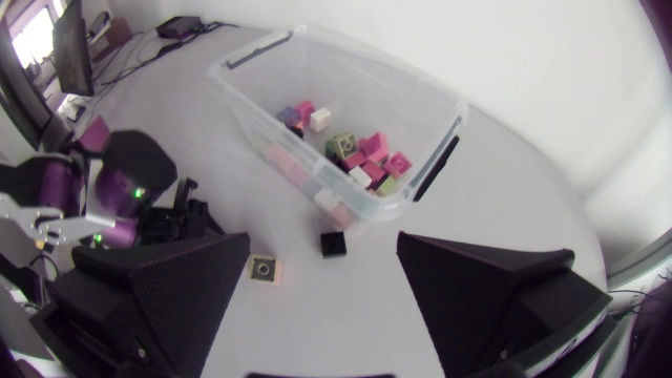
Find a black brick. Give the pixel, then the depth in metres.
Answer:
(333, 242), 0.311 metres

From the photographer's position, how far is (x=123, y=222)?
0.159 meters

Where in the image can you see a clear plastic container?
(244, 67)

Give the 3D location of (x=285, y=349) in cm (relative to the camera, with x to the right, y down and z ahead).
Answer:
(-5.5, 22.7, 25.2)

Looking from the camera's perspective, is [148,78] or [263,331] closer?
[263,331]

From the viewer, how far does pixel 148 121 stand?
464 mm

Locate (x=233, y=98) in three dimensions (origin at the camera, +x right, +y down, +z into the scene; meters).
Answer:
(-0.101, -0.086, 0.236)

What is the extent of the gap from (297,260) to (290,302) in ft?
0.200

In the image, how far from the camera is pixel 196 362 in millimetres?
51

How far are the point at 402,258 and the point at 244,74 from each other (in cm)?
31.9

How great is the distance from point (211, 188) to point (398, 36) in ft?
1.730

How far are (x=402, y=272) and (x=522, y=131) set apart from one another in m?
0.492

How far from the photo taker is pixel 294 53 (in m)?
0.348

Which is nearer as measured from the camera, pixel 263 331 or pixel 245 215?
pixel 263 331

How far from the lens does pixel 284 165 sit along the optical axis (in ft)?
1.150

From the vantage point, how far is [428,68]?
50.8 centimetres

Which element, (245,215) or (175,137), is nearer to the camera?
(245,215)

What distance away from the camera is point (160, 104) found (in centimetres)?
49.5

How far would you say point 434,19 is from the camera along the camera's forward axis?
1.313ft
